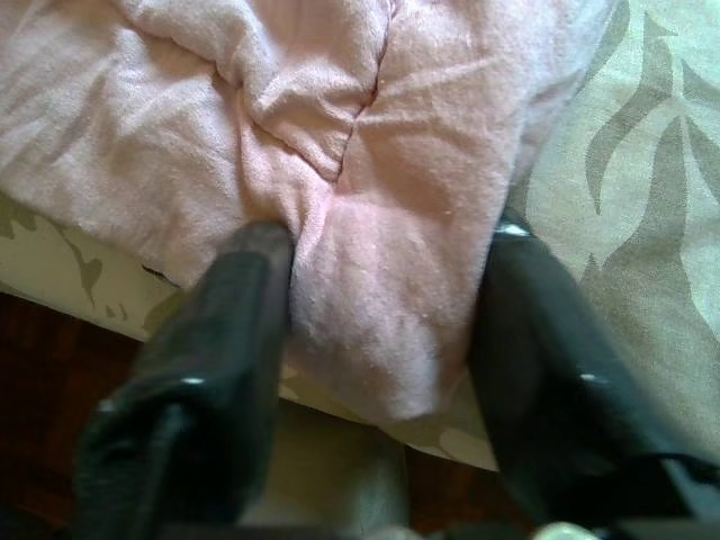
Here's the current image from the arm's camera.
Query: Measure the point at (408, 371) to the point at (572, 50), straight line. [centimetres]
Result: 7.0 centimetres
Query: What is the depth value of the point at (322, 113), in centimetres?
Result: 9.3 centimetres
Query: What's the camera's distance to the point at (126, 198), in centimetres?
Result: 10.8 centimetres
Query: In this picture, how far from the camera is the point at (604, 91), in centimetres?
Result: 9.4 centimetres
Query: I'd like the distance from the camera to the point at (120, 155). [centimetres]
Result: 10.6 centimetres
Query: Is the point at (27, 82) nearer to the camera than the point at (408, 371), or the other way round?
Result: The point at (408, 371)
